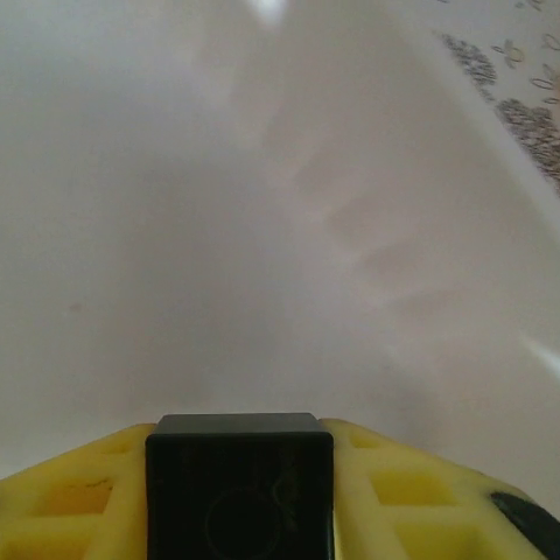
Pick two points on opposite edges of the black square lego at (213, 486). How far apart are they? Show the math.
Real span: about 2.9 cm
Edges: (146, 486), (333, 486)
Span in pixels = 333 - 146 = 187 px
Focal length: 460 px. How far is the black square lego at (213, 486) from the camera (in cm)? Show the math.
Depth = focal length * real span / span in pixels = 460 * 2.9 / 187 = 7.1 cm
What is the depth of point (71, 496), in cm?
7.3
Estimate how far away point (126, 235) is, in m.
0.13
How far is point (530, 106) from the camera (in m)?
0.16
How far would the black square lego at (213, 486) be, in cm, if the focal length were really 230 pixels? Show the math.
Depth = focal length * real span / span in pixels = 230 * 2.9 / 187 = 3.6 cm
